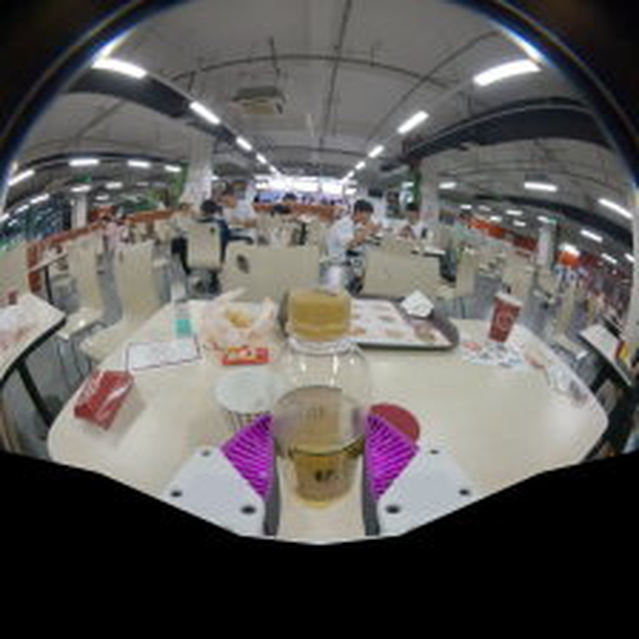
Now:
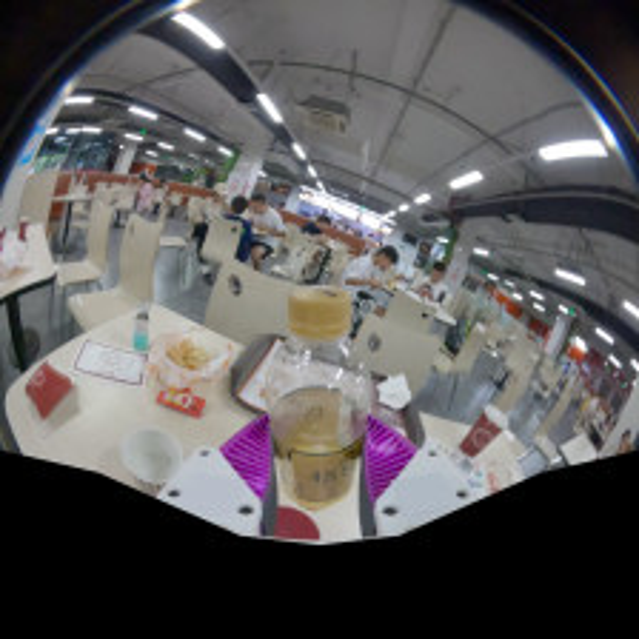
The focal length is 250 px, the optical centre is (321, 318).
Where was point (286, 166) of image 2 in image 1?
[235, 163]
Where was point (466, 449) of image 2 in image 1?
[495, 336]
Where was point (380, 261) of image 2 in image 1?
[358, 216]
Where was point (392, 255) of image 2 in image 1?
[367, 207]
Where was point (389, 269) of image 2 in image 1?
[369, 222]
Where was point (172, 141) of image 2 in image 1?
[118, 178]
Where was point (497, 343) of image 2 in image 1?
[490, 265]
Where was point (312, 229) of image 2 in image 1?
[281, 210]
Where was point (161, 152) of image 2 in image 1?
[111, 193]
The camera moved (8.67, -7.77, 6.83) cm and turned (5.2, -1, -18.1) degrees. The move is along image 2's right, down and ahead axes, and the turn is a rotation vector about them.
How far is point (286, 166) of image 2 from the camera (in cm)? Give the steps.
In image 1: (235, 163)
Lens distortion: too large to triangulate
Depth by eye ≈ 660.0 cm
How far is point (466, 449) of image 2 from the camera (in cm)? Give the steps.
In image 1: (495, 336)
Lens distortion: too large to triangulate
Depth by eye ≈ 47.8 cm
